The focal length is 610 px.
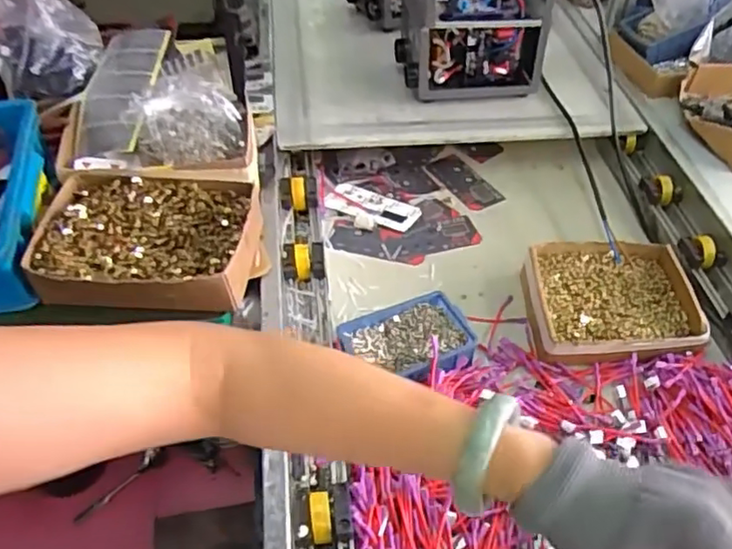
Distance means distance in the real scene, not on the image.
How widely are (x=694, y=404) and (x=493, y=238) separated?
399mm

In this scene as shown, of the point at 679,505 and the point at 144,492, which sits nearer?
the point at 679,505

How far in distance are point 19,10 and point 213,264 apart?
53.2 centimetres

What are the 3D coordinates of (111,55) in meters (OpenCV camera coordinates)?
(-0.345, -0.299, 0.978)

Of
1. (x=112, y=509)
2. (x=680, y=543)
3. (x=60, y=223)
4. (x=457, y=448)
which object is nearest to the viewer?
(x=680, y=543)

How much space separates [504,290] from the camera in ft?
2.752

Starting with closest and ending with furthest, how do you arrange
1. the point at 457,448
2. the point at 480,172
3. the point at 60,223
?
the point at 457,448
the point at 60,223
the point at 480,172

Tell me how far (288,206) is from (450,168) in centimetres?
30.7

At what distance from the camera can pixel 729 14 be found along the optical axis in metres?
1.060

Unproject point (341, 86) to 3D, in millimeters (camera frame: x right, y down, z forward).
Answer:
(-33, -321, 1137)

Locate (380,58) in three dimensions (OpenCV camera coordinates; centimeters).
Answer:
(3.7, -38.9, 119.0)

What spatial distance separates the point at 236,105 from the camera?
93.9cm

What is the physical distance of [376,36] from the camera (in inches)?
49.40

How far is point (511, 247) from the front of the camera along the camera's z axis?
914mm

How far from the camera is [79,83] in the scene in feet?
3.177

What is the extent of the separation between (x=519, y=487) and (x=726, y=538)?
10.3 cm

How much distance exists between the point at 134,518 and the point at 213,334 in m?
0.730

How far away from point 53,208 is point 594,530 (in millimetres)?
701

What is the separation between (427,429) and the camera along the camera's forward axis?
32.1cm

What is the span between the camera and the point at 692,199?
3.031ft

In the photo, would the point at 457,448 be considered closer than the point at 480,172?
Yes

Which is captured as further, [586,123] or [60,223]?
[586,123]

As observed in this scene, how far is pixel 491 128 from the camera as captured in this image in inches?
40.19
